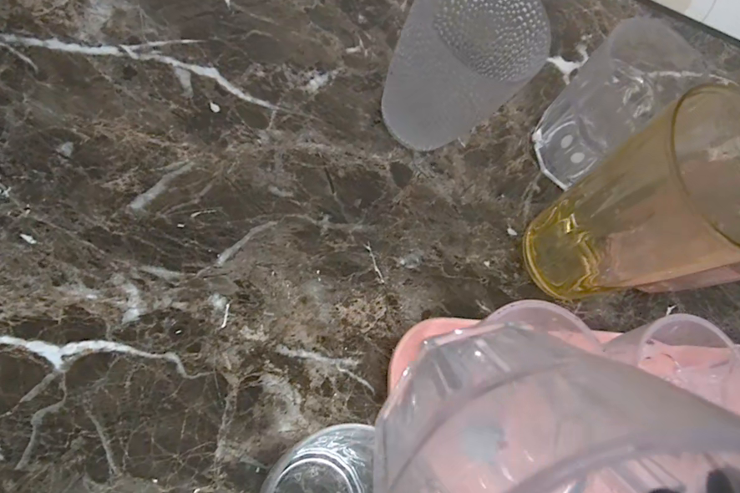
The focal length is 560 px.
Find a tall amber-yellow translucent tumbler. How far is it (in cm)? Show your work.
Location: (691, 203)
Endpoints: (640, 130), (677, 278)
Apparent span = √((677 − 640)² + (278 − 130)²) = 153 px
Actual span ≈ 7.4 cm
Distance = focal length × actual span ÷ apparent span = 560 × 7.4 ÷ 153 = 27.1 cm
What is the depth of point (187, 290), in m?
0.30
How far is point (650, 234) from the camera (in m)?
0.28
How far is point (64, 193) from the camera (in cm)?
29.7
